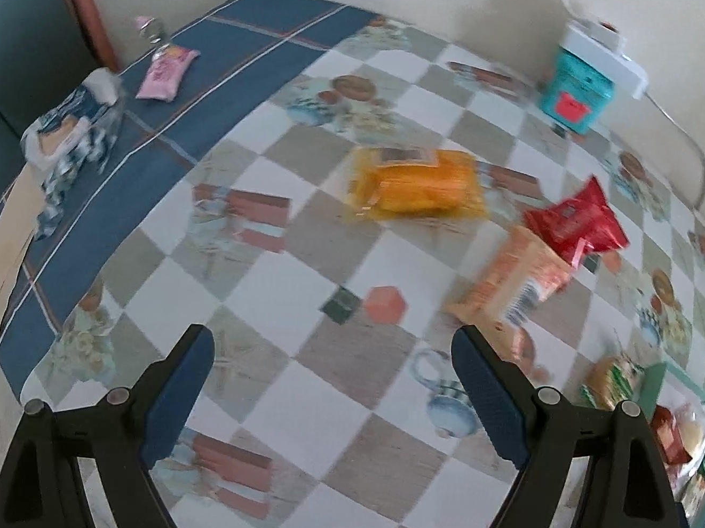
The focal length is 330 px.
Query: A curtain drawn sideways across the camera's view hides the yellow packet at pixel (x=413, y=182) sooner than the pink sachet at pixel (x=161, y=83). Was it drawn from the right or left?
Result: right
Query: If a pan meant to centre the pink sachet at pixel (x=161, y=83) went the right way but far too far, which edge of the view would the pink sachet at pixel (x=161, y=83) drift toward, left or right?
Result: right
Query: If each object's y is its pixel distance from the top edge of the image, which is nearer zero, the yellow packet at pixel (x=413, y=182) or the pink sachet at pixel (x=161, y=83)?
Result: the pink sachet
